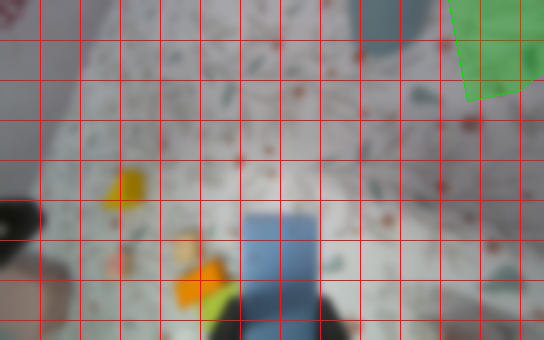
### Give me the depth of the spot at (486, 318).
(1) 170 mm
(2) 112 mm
(1) 170 mm

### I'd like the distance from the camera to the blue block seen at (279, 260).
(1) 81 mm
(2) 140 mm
(1) 81 mm

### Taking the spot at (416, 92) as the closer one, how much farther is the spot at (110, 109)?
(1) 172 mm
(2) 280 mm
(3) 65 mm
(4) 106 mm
(1) 172 mm

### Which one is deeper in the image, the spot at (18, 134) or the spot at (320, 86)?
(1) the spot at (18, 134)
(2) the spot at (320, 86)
(1) the spot at (18, 134)

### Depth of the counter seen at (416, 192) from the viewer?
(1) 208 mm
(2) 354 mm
(1) 208 mm

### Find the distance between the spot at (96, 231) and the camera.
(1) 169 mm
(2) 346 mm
(2) 346 mm

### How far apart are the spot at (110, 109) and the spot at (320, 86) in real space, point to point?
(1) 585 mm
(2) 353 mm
(2) 353 mm

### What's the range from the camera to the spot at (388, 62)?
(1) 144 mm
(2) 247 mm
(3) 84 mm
(2) 247 mm

